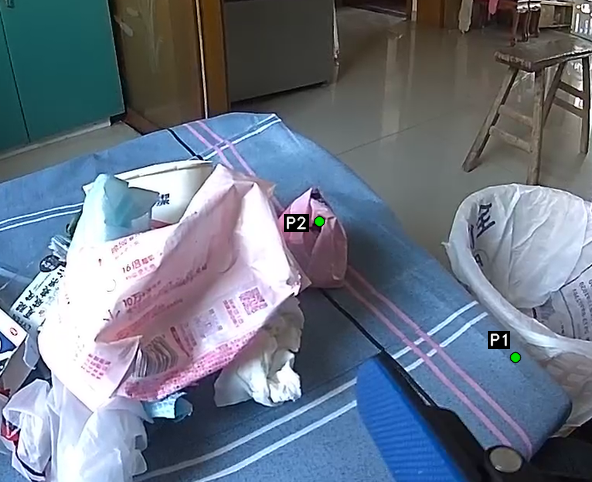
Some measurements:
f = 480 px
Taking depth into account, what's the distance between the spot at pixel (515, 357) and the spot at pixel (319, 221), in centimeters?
17.8 centimeters
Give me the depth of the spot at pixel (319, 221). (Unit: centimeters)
33.6 centimeters
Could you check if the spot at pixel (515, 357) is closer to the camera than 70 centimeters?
Yes
